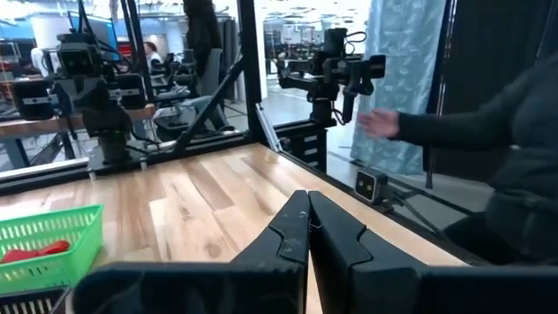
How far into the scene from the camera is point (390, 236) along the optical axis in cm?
39.0

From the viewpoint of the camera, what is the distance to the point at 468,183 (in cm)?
231.4

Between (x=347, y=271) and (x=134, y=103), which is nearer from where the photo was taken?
(x=347, y=271)

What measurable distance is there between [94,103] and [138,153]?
260 mm

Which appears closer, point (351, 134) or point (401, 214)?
point (401, 214)

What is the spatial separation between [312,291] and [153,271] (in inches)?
12.25

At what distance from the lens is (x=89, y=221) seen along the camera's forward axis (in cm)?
41.6

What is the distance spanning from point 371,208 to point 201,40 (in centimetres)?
192.3

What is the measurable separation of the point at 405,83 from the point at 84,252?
8.270 ft

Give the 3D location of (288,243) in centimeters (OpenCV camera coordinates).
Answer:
(0.2, 2.0, 6.7)

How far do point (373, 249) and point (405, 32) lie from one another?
101.90 inches

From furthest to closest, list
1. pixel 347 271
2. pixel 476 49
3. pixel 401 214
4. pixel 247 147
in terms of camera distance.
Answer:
pixel 476 49 → pixel 247 147 → pixel 401 214 → pixel 347 271

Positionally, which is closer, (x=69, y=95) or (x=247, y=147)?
(x=69, y=95)

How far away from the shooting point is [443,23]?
2097mm

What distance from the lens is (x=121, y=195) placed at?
22.59 inches

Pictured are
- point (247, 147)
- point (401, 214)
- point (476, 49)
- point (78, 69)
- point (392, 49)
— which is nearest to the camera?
point (401, 214)

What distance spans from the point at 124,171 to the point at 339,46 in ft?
2.198

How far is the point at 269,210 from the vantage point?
473 mm

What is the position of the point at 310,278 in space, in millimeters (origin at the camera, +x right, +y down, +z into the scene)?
(36, 141, 330)

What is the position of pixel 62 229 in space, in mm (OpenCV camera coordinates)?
(-313, 105, 410)

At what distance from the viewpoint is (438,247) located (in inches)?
14.35

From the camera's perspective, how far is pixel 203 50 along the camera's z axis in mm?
2010

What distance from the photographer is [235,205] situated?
500mm
